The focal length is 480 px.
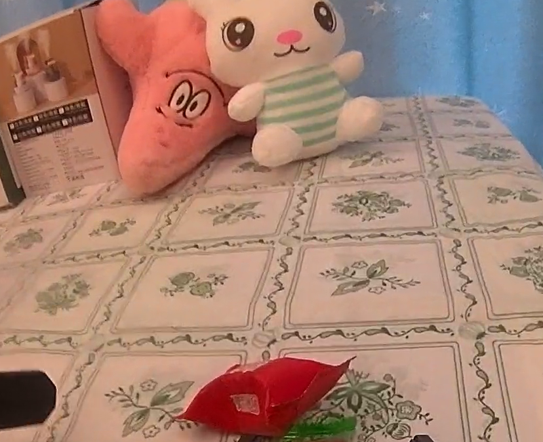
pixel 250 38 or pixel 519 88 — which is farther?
pixel 519 88

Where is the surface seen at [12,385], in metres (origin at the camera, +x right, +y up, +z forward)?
(-0.089, -0.049, 0.141)

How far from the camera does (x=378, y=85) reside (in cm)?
58.2

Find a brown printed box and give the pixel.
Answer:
(50,91)

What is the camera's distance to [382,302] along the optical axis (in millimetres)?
244

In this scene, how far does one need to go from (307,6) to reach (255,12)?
4.3cm

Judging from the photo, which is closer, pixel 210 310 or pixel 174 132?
pixel 210 310

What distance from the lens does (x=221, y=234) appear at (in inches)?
13.23

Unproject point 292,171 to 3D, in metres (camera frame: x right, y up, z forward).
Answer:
(0.017, 0.042, 0.410)

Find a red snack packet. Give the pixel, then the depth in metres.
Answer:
(270, 397), 0.174 metres

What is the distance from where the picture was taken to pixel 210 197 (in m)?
0.393

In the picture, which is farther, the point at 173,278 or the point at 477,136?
the point at 477,136

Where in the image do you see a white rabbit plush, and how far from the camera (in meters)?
(290, 58), 0.386 meters

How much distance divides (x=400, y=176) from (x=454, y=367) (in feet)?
0.644

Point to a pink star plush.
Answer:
(165, 98)

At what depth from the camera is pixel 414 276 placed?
0.258m

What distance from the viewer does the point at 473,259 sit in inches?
10.30

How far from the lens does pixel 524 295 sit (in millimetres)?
227

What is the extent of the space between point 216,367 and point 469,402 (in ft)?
0.389

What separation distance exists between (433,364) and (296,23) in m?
0.293

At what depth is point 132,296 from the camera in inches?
11.41
